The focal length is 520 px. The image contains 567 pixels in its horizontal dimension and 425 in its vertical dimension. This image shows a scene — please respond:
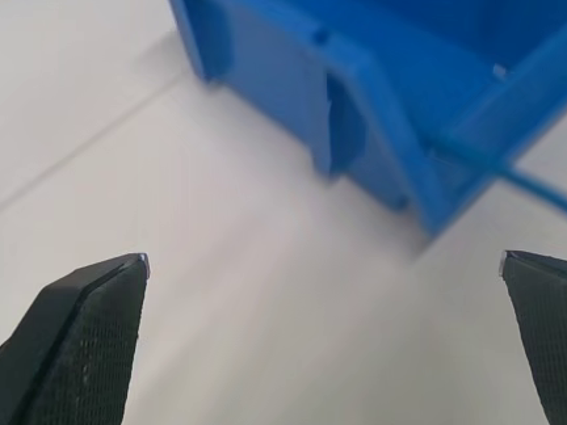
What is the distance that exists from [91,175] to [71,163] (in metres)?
0.01

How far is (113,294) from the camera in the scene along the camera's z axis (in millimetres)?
84

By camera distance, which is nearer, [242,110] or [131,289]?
[131,289]

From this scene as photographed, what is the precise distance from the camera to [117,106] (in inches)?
11.19

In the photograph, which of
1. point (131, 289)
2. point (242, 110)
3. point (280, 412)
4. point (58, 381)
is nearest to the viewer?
point (58, 381)

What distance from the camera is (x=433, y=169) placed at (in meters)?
0.18

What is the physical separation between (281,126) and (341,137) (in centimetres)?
5.6

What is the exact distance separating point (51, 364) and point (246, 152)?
7.77 inches

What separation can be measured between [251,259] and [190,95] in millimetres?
110

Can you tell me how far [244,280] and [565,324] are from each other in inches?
5.82

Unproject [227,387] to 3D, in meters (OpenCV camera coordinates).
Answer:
(-0.020, 0.064, 0.188)

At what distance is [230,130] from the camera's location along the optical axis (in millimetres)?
264

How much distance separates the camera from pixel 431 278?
20.1cm

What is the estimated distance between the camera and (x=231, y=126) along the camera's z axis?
0.27m

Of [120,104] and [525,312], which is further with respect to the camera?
[120,104]

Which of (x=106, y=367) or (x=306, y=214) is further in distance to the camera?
(x=306, y=214)

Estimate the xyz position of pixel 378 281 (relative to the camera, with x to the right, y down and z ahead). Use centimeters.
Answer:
(3.8, 2.8, 20.6)

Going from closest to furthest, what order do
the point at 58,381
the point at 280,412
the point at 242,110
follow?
the point at 58,381, the point at 280,412, the point at 242,110

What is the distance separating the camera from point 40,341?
66mm

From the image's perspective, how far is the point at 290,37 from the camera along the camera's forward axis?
0.589 ft

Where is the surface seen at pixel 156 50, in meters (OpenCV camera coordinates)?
(-0.075, -0.096, 0.306)

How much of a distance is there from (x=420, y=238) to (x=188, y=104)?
0.14 m

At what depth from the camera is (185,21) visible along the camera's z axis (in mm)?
251
